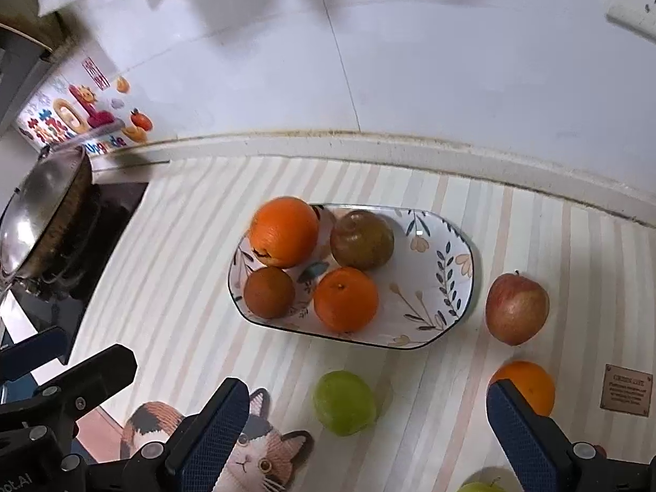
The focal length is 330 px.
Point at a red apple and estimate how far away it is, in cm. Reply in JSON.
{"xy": [517, 309], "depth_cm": 26.0}
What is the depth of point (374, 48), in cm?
27.2
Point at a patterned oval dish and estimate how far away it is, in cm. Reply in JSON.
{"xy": [448, 272], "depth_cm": 33.5}
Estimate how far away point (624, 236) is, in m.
0.324
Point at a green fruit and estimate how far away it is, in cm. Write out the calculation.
Position in the image: (345, 402)
Edges: (328, 372), (358, 432)
Apparent size = sqrt((358 - 328)^2 + (432 - 372)^2) = 67 px
Real size: about 6.0 cm
Distance from the camera = focal length * real size / apparent size = 330 * 6.0 / 67 = 29.6 cm
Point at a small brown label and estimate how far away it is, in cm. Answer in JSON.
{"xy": [626, 391], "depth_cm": 25.8}
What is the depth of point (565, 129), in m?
0.281
